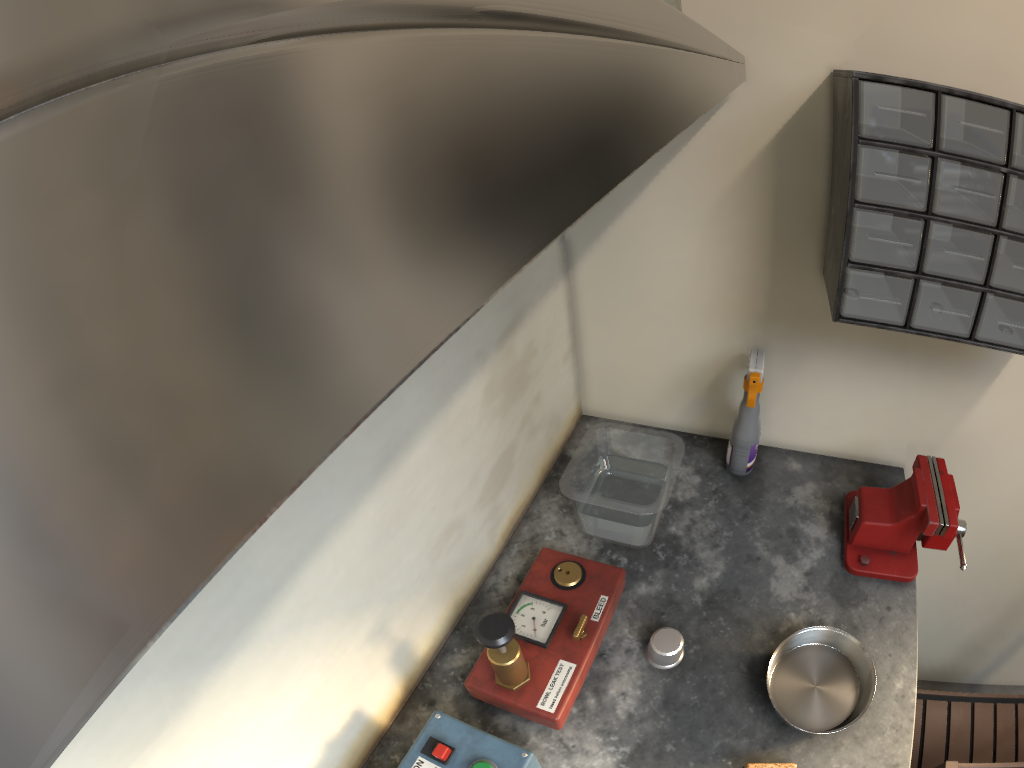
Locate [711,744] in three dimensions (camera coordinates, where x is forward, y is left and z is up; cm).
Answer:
(46.1, -23.7, -42.9)

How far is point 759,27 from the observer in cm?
49.0

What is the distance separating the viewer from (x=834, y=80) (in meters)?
0.471

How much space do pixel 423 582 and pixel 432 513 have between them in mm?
91

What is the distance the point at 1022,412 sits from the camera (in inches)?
21.69

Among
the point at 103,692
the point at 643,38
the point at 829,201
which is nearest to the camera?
the point at 103,692

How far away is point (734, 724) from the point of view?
1.558 ft

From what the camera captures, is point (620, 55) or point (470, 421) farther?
point (470, 421)

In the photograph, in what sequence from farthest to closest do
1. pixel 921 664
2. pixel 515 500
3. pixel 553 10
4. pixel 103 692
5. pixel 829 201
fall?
1. pixel 921 664
2. pixel 515 500
3. pixel 829 201
4. pixel 553 10
5. pixel 103 692

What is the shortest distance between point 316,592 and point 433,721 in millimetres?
194

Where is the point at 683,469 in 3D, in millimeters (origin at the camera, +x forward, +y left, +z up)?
(849, -303, -151)

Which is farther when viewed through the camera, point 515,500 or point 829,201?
point 515,500

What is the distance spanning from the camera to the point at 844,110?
1.405 ft

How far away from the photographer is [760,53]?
0.511 m

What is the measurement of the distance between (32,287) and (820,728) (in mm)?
704

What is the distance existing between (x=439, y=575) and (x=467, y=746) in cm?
23.2

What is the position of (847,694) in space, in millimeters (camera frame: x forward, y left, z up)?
(449, -420, -389)

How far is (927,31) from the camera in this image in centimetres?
37.3

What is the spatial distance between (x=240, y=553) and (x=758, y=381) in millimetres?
675

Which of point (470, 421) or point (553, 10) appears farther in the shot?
point (470, 421)

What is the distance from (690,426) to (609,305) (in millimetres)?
283

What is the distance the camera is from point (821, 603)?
1.895 feet

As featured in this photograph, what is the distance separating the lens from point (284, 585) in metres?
0.384
